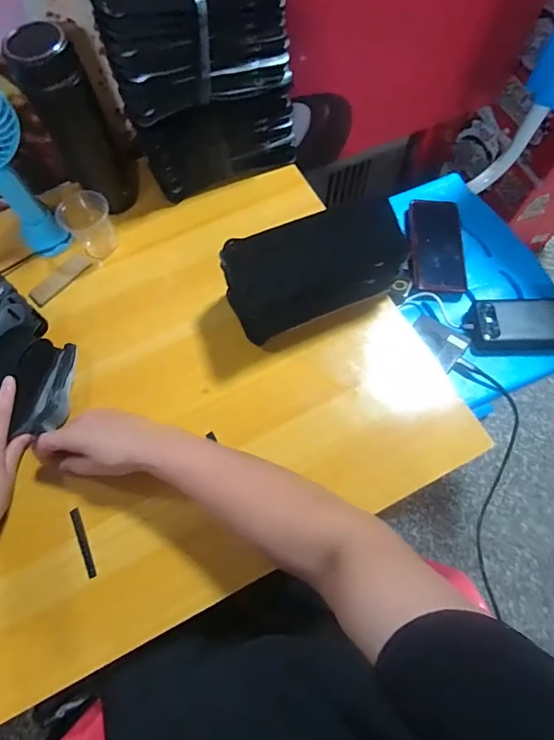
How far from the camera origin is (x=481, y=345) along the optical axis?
605mm

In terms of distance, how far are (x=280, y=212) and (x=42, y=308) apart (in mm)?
354

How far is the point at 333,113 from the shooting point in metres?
0.75

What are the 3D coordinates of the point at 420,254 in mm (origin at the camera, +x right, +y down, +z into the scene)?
(226, -182, 665)

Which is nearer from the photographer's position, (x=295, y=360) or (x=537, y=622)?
(x=295, y=360)

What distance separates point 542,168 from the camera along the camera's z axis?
87.7 centimetres

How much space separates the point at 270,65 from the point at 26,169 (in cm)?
36.9

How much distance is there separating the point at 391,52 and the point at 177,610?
934 mm

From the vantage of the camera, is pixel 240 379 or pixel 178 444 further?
pixel 240 379

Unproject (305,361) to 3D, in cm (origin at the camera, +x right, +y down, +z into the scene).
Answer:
(3.4, -1.0, 50.9)

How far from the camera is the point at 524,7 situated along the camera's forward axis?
30.25 inches

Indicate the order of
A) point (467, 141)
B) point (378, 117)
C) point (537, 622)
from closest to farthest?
point (378, 117)
point (537, 622)
point (467, 141)

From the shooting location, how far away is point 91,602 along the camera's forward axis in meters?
0.44

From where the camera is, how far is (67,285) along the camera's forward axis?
56.4 centimetres

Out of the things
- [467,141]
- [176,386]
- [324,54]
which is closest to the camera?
[176,386]

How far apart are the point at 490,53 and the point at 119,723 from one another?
1.19m

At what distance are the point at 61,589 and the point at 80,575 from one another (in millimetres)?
23

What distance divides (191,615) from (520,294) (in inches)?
24.58

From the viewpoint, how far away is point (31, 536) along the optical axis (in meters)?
0.46

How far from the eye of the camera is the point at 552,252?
121.5 cm

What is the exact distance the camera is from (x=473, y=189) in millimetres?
746

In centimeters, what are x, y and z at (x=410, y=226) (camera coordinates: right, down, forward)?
(21.7, -23.4, 69.0)

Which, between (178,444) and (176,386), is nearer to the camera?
(178,444)
